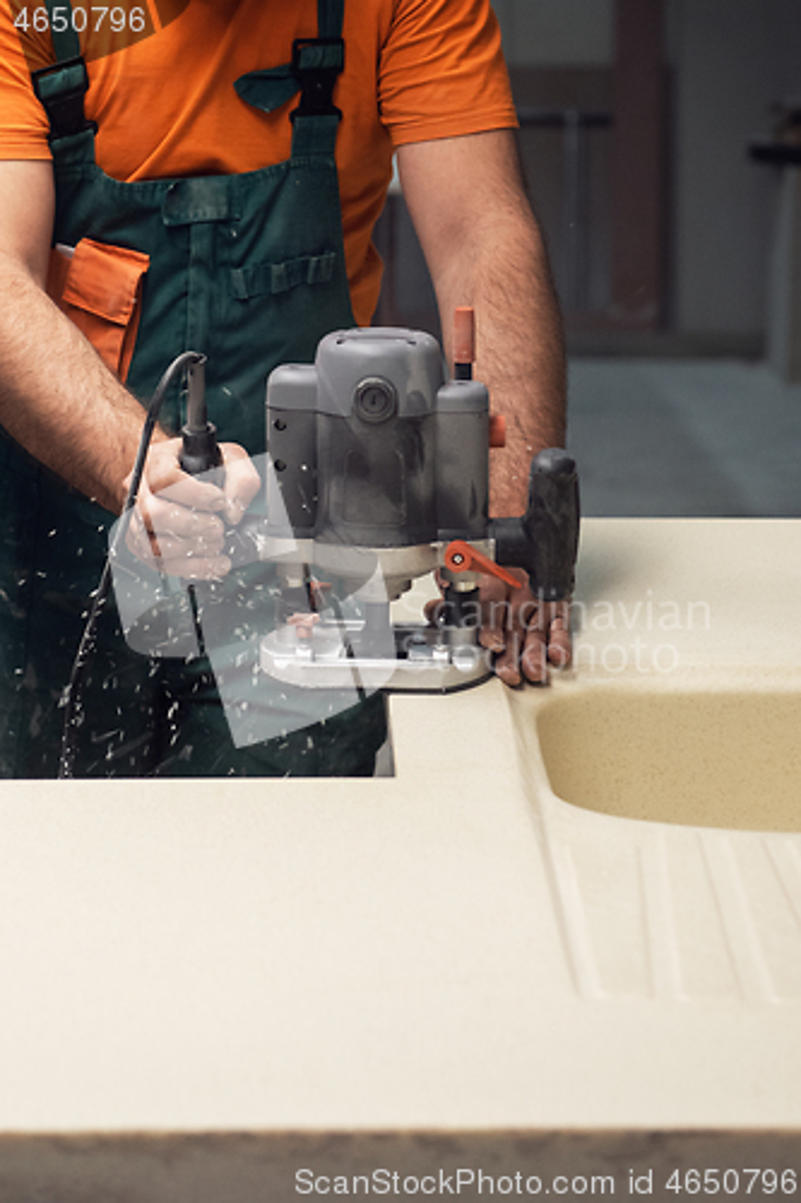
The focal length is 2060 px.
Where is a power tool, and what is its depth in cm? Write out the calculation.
Position in the image: (364, 523)
Edge pixels: (147, 653), (561, 451)
Size in the image = √((561 - 147)² + (653 - 451)²) = 461 px
Actual size ≈ 28.4 cm
Distance from the camera = focal length × actual size / size in the image = 2060 × 28.4 / 461 = 126.9 cm
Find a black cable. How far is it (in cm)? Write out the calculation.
Position in the image: (107, 569)
Edge pixels: (58, 775), (184, 352)
Size in the image = √((184 - 58)² + (775 - 352)²) = 441 px
Actual size ≈ 28.9 cm
Distance from the camera = focal length × actual size / size in the image = 2060 × 28.9 / 441 = 135.0 cm
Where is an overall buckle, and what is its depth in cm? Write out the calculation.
Position in the image: (63, 97)
Edge pixels: (58, 63), (70, 135)
Size in the image = √((70 - 58)² + (135 - 63)²) = 73 px
Actual size ≈ 5.5 cm
Distance from the camera = focal length × actual size / size in the image = 2060 × 5.5 / 73 = 155.2 cm
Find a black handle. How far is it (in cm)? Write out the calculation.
Position in the image: (544, 528)
Edge pixels: (537, 595), (554, 448)
Size in the image = √((554 - 537)² + (595 - 448)²) = 148 px
Actual size ≈ 9.2 cm
Distance from the camera = focal length × actual size / size in the image = 2060 × 9.2 / 148 = 128.1 cm
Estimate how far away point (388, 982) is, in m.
1.023
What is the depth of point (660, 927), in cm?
106.6
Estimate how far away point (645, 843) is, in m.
1.140
